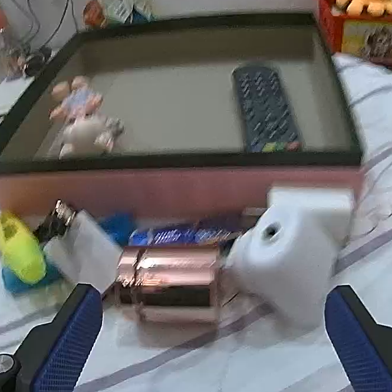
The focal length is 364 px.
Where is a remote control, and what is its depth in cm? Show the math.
Position in the image: (266, 108)
Endpoints: (238, 114), (290, 104)
Size in the image = sqrt((290 - 238)**2 + (114 - 104)**2) = 53 px
True size ~ 4.6 cm
Depth = focal length * true size / size in the image = 364 * 4.6 / 53 = 31.6 cm
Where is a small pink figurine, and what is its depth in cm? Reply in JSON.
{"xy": [82, 118], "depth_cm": 28.7}
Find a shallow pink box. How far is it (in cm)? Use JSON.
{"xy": [171, 188], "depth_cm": 23.0}
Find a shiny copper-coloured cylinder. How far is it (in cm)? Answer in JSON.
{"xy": [171, 278], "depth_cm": 18.4}
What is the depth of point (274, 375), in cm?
17.3
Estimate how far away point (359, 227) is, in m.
0.228
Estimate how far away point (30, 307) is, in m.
0.215
